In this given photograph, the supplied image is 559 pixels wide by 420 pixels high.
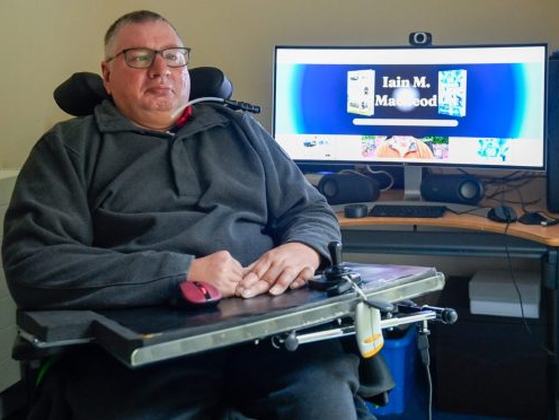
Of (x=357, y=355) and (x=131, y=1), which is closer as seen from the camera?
(x=357, y=355)

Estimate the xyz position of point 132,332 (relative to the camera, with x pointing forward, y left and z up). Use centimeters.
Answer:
(124, 22, -18)

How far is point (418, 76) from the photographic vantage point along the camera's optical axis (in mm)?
2613

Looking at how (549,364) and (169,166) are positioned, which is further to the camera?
(549,364)

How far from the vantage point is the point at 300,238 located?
70.2 inches

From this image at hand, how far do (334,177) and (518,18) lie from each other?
824mm

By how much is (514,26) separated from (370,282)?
5.20ft

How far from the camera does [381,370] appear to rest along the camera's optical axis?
161 centimetres

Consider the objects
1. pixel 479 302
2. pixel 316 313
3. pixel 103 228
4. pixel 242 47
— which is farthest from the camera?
pixel 242 47

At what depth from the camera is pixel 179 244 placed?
1.75m

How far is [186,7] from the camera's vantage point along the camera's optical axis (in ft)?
10.2

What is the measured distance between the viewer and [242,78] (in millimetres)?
3085

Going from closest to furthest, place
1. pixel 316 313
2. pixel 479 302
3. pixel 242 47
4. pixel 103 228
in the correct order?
pixel 316 313 → pixel 103 228 → pixel 479 302 → pixel 242 47

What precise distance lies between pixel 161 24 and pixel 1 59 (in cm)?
92

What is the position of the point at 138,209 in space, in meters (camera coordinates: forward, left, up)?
(1.80, 0.31, 0.00)

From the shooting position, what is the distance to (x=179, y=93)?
1.98 meters

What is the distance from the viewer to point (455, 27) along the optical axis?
2.83m

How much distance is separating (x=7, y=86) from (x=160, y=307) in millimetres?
1508

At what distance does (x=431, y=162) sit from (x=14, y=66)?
139cm

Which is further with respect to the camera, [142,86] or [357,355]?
[142,86]

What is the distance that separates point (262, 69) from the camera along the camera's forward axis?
10.0ft

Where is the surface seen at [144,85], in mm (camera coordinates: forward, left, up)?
(1939, 315, 291)

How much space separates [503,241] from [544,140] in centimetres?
33
